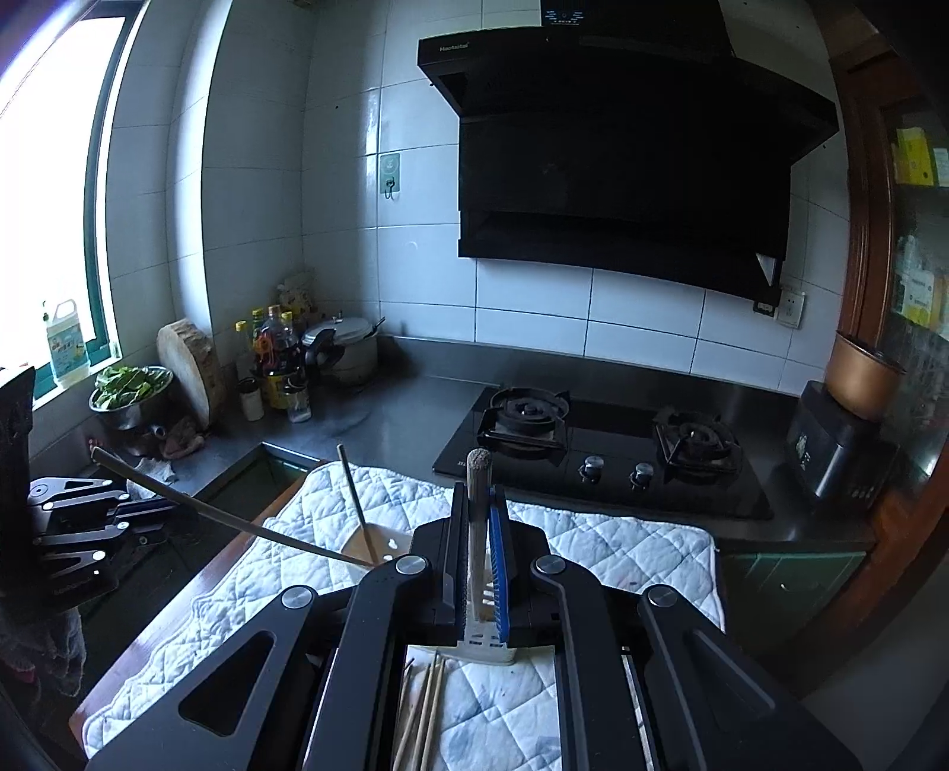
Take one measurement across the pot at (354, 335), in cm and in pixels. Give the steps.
True size ≈ 19.5 cm
Edge pixels: (340, 384), (343, 318)
Size in the image = sqrt((343 - 340)^2 + (384 - 318)^2) = 66 px
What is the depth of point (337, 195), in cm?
100.4
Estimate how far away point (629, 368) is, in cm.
95.2
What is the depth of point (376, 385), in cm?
107.8
